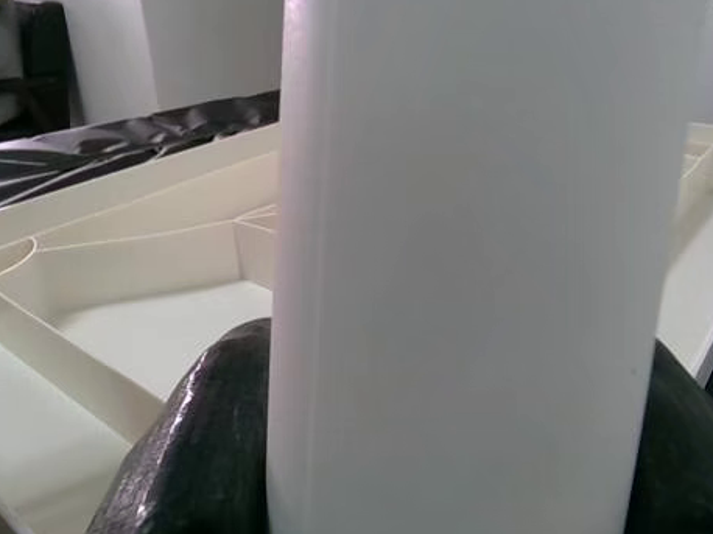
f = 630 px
[request] Give the depth of the surface at x=212, y=122 relative to the camera. Give it in centimeters.
[reply] 57.3
[request] So how far away from us is the surface at x=129, y=137 in this picture, in centimeters?
[reply] 53.5
[request] Say which is nearer to the lens: the surface at x=84, y=249 or the surface at x=203, y=400.
[reply] surface at x=203, y=400
[request] Could you estimate how far the surface at x=315, y=509 is from the camera, in centimeters?
[reply] 5.7
[request] Tell me if the surface at x=246, y=363 is beyond 4 centimeters from the camera.
[reply] yep
